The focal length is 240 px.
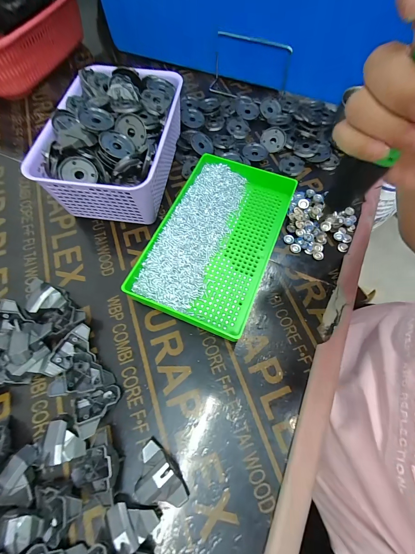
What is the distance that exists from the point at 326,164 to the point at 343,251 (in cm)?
16.3

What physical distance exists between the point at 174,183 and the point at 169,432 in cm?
34.6

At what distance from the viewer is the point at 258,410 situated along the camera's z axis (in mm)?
267

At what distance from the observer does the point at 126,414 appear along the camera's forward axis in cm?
27.0

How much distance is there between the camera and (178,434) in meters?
0.26

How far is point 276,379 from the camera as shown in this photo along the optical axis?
11.00 inches

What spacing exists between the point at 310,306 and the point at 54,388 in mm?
299

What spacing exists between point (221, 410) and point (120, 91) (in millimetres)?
436

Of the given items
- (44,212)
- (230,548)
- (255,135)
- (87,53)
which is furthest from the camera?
(87,53)

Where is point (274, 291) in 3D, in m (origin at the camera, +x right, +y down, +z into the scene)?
(0.090, 0.018, 0.322)

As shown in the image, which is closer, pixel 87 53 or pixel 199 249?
pixel 199 249

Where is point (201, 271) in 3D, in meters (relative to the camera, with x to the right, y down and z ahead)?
(-0.007, -0.008, 0.317)

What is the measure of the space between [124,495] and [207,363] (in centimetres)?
14.4

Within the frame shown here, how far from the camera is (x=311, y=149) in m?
0.40

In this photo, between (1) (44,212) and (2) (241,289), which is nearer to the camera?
(2) (241,289)

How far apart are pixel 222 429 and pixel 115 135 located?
1.233 feet

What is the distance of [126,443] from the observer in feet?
0.85

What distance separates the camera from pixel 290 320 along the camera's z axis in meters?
0.30

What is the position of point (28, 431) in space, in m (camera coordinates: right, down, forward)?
(-0.195, 0.168, 0.275)

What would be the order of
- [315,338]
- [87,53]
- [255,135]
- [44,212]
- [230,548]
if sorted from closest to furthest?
[230,548] < [315,338] < [44,212] < [255,135] < [87,53]

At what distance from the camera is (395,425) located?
0.22 metres

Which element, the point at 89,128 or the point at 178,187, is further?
the point at 178,187

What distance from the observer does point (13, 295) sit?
329 mm
